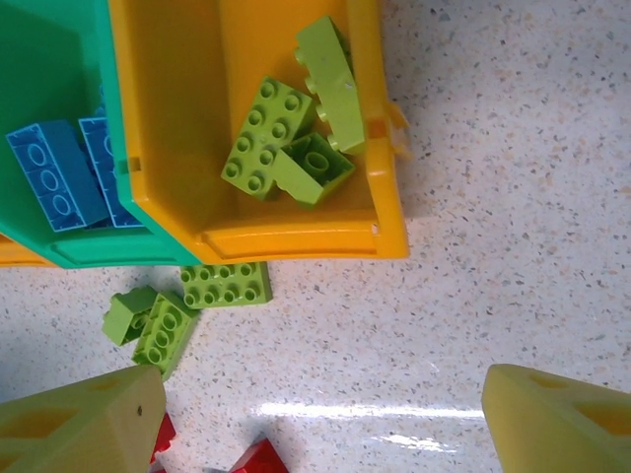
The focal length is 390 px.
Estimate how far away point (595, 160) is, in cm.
18.2
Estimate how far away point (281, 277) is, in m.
0.250
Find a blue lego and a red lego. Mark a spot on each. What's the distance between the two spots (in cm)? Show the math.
Blue lego: at (46, 150), depth ~ 22.8 cm
Red lego: at (259, 458), depth ~ 25.6 cm
Offset in the image plane ~ 23.5 cm
Depth offset = 25.6 - 22.8 = 2.8 cm
Total distance = sqrt(offset in the image plane**2 + depth offset**2) = sqrt(23.5**2 + 2.8**2) = 23.7 cm
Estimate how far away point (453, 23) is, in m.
0.196
